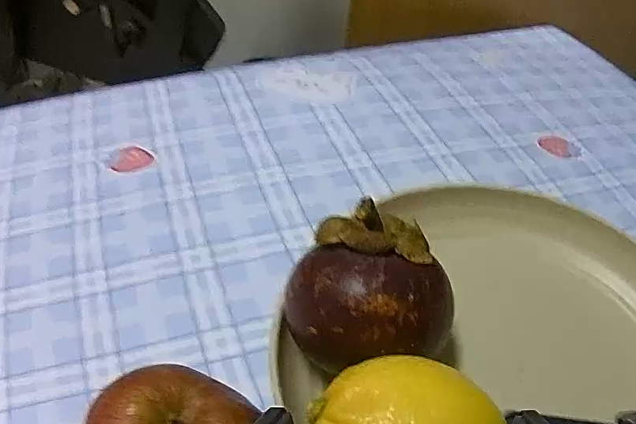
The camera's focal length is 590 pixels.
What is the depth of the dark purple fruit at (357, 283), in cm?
21.4
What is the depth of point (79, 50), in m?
0.87
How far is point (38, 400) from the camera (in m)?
0.20
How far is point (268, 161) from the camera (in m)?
0.33
